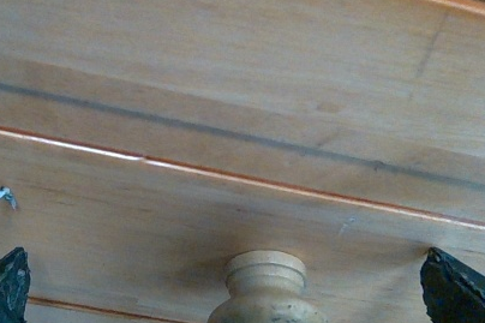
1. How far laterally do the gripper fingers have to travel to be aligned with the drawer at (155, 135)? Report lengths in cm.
Left by 1.2 centimetres.
